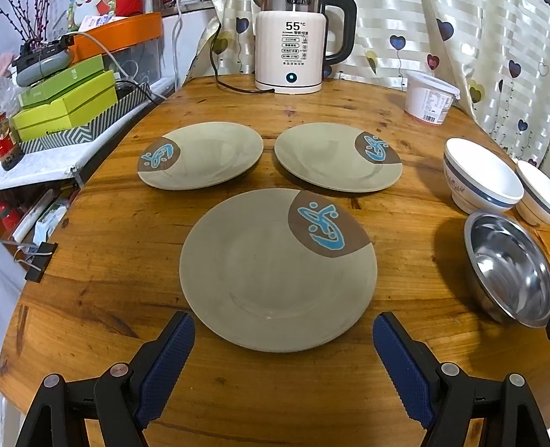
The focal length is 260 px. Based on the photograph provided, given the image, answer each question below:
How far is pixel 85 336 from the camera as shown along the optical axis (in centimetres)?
15.4

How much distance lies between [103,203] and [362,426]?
32.9cm

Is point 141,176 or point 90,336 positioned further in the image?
point 141,176

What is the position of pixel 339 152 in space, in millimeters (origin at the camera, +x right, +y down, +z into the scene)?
(80, -90, 312)

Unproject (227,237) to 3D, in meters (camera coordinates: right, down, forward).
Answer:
(-0.040, 0.011, 0.216)

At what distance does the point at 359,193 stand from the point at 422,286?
0.391ft

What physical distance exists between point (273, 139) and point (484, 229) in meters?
0.28

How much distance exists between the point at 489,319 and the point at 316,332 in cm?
16.5

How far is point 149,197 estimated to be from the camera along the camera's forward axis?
264mm

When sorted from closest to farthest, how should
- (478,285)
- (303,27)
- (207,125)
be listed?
1. (478,285)
2. (207,125)
3. (303,27)

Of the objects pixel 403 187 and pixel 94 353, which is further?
pixel 403 187

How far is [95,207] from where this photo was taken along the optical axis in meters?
0.26

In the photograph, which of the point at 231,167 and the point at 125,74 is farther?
the point at 125,74

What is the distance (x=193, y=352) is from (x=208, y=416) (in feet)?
0.15

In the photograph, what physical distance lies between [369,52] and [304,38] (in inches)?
11.11

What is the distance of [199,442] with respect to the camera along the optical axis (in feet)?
0.37

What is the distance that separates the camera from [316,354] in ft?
0.51

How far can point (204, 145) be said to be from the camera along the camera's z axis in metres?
0.32

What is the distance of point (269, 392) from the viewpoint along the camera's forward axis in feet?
0.45

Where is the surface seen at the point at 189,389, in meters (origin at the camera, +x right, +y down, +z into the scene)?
(-0.056, 0.105, 0.137)

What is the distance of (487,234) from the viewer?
19.9 cm

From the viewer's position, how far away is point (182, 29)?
57.5cm

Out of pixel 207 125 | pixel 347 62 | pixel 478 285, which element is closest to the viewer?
pixel 478 285
